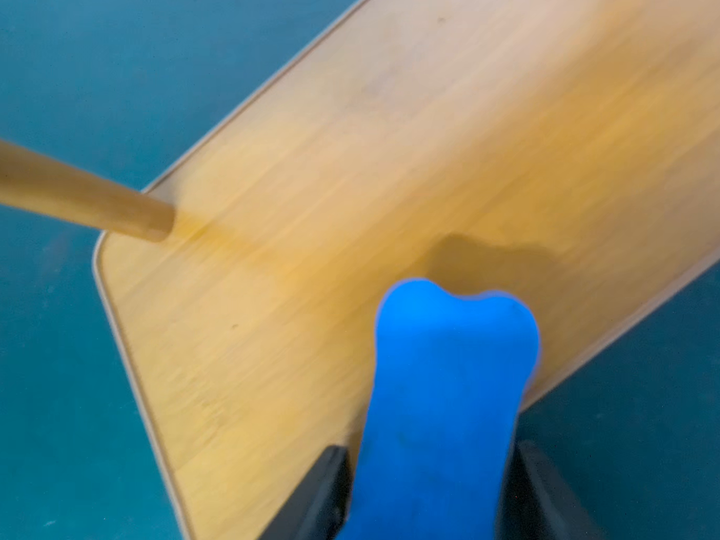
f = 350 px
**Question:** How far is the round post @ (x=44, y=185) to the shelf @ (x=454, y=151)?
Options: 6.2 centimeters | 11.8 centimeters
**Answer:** 11.8 centimeters

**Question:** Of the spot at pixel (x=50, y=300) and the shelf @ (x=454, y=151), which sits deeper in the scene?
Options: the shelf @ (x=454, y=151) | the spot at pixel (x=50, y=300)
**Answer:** the spot at pixel (x=50, y=300)

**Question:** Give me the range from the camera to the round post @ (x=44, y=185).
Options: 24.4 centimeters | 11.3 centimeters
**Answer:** 11.3 centimeters

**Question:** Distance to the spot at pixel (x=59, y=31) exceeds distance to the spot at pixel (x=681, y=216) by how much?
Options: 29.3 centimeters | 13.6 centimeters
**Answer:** 13.6 centimeters

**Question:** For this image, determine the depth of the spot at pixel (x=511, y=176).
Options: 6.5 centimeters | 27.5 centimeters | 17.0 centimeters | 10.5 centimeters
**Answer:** 10.5 centimeters

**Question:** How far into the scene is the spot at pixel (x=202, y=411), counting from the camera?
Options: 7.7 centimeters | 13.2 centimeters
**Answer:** 13.2 centimeters

